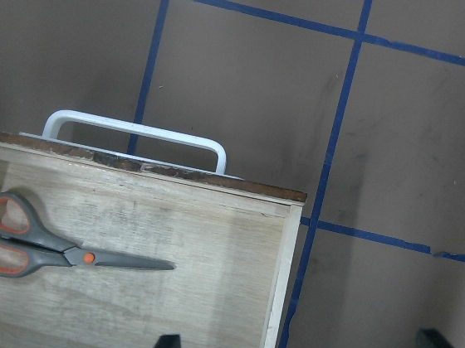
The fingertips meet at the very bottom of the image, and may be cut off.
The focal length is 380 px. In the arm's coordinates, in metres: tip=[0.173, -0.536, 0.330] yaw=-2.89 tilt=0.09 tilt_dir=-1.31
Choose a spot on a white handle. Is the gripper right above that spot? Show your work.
White handle: at (58, 118)
Spot straight below the gripper: (282, 263)
Error right in the picture ~ -0.205 m
Error up in the picture ~ 0.136 m
Picture right, in the arm's axes = (cos(yaw), sin(yaw)) = (cos(-2.89), sin(-2.89)) = (-0.969, -0.249)
Picture up, in the arm's axes = (-sin(yaw), cos(yaw)) = (0.249, -0.969)
Move = error right * picture right + error up * picture up = -0.205 * (-0.969, -0.249) + 0.136 * (0.249, -0.969) = (0.233, -0.081) m
New position = tip + move = (0.173, -0.536) + (0.233, -0.081) = (0.406, -0.617) m
Length of the move = sqrt(0.233**2 + (-0.081)**2) = 0.247 m
Lined up (within 0.02 m)? 0.247 >= 0.02, so no
